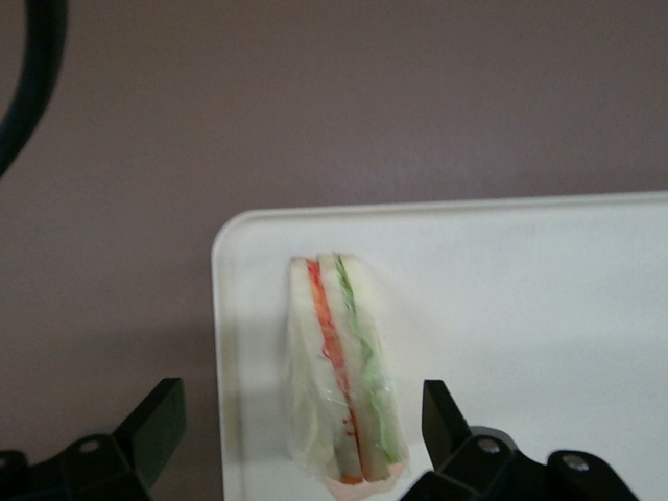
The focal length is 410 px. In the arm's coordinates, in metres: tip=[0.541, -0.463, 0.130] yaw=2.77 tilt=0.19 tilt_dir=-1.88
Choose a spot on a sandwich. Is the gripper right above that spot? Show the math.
Sandwich: pixel (339, 365)
Going straight down, the gripper lands at: (320, 337)
Gap right in the image ≈ 0.013 m
Gap up in the image ≈ -0.017 m
Image right, in the arm's axes = (cos(yaw), sin(yaw)) = (cos(2.77), sin(2.77)) = (-0.932, 0.363)
Image up, in the arm's axes = (-sin(yaw), cos(yaw)) = (-0.363, -0.932)
Move = gap right × image right + gap up × image up = 0.013 × (-0.932, 0.363) + (-0.017) × (-0.363, -0.932) = (-0.006, 0.021) m
Target = tip + move = (0.541, -0.463) + (-0.006, 0.021) = (0.535, -0.442) m
Length of the move = √((-0.006)² + 0.021²) = 0.022 m
Lined up (within 0.02 m)? 0.022 ≥ 0.02, so no
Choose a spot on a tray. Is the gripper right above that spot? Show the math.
Tray: pixel (522, 314)
Going straight down, the gripper lands at: (320, 337)
Gap right in the image ≈ 0.144 m
Gap up in the image ≈ 0.011 m
Image right, in the arm's axes = (cos(yaw), sin(yaw)) = (cos(2.77), sin(2.77)) = (-0.932, 0.363)
Image up, in the arm's axes = (-sin(yaw), cos(yaw)) = (-0.363, -0.932)
Move = gap right × image right + gap up × image up = 0.144 × (-0.932, 0.363) + 0.011 × (-0.363, -0.932) = (-0.138, 0.042) m
Target = tip + move = (0.541, -0.463) + (-0.138, 0.042) = (0.403, -0.421) m
Length of the move = √((-0.138)² + 0.042²) = 0.144 m
Lined up (within 0.02 m)? 0.144 ≥ 0.02, so no
